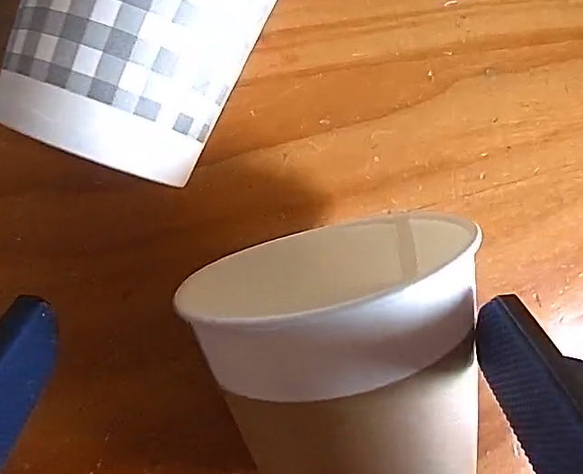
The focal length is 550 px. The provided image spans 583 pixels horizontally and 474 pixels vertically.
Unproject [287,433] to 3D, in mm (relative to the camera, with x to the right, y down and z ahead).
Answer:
(-1, 40, 108)

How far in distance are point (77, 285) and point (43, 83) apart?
68mm

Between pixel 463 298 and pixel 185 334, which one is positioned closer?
pixel 463 298

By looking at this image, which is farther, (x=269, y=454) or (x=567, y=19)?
(x=567, y=19)

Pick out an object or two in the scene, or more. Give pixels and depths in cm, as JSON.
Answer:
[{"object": "brown-banded paper cup", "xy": [349, 383], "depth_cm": 10.0}]

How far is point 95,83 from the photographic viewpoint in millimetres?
99

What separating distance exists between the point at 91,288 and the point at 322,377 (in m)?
0.080

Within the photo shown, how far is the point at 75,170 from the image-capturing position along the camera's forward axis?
148 mm

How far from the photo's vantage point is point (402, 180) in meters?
0.170

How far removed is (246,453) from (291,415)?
65mm

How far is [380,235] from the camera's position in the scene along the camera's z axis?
0.424ft

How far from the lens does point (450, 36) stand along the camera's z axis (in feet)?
0.570

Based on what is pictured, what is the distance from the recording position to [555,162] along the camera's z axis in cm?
18.3

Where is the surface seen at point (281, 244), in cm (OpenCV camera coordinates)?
(-0.3, 0.2, 14.2)

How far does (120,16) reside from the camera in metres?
0.097

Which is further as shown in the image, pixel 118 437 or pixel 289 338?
pixel 118 437

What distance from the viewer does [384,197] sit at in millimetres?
168

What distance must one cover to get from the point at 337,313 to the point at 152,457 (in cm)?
9.4
